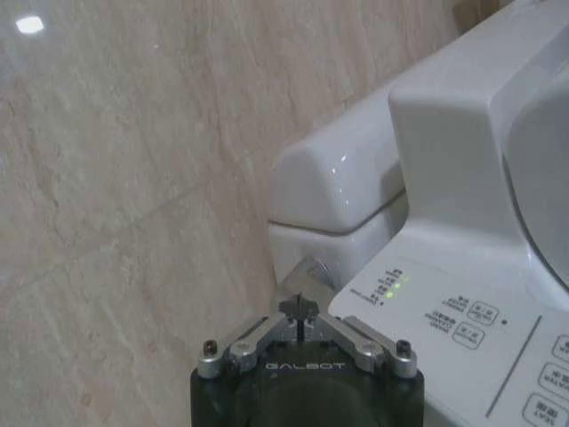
Input: From the camera, how far is the small metal knob at (311,269), in cm?
Output: 31.0
Input: Along the viewing direction, how far away is pixel (508,390), in cm?
Output: 13.7
Input: Does this frame include the tank? (Y/N)
Output: Y
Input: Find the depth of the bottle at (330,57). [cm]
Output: No bottle visible
Input: How far is pixel (16,342) from me, looking through this camera, in cm?
Output: 23.3
